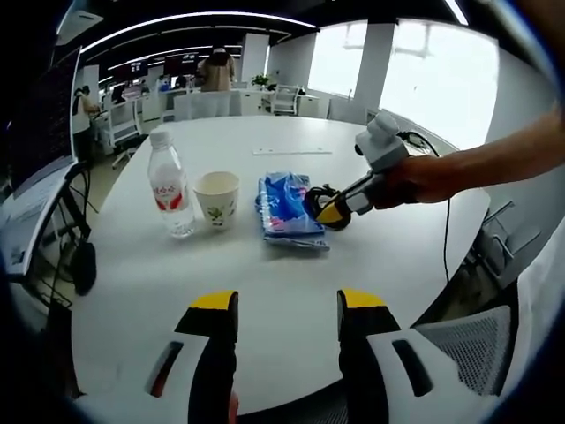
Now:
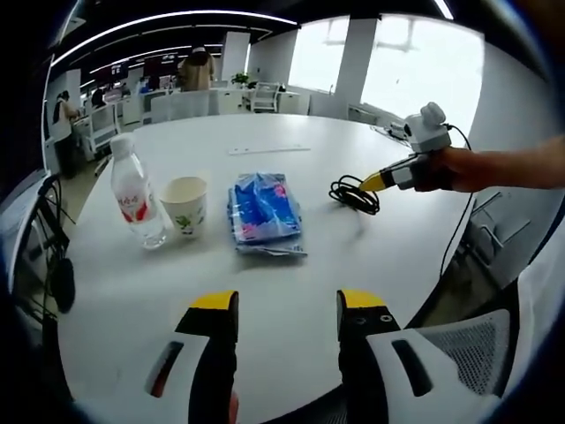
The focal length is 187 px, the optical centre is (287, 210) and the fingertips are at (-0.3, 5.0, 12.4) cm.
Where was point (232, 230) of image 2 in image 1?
[261, 222]
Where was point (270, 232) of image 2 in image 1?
[298, 227]
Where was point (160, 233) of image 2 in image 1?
[189, 224]
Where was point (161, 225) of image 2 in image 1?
[191, 216]
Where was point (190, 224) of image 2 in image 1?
[221, 216]
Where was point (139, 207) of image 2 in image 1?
[175, 196]
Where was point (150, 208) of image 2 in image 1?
[184, 198]
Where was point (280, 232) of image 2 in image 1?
[306, 228]
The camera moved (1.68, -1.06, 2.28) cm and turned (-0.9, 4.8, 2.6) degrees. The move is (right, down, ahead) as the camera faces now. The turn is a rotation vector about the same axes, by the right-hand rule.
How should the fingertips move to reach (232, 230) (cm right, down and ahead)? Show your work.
Match in image 1: (261, 222)
Lens distortion: too large to triangulate
Depth ≈ 26.9 cm
Right of the camera ≈ -8.2 cm
Down from the camera ≈ 3.0 cm
From the fingertips = (right, down, depth) - fingertips = (-8.2, 3.0, 26.9) - (-0.3, 5.0, 12.4) = (-7.9, -2.0, 14.5) cm
Would the fingertips close on that exact spot? no
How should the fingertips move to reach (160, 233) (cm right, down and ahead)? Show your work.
Match in image 1: (189, 224)
Lens distortion: too large to triangulate
Depth ≈ 23.3 cm
Right of the camera ≈ -19.3 cm
Down from the camera ≈ 3.4 cm
From the fingertips = (right, down, depth) - fingertips = (-19.3, 3.4, 23.3) - (-0.3, 5.0, 12.4) = (-19.0, -1.6, 10.9) cm
Would the fingertips close on that exact spot? no
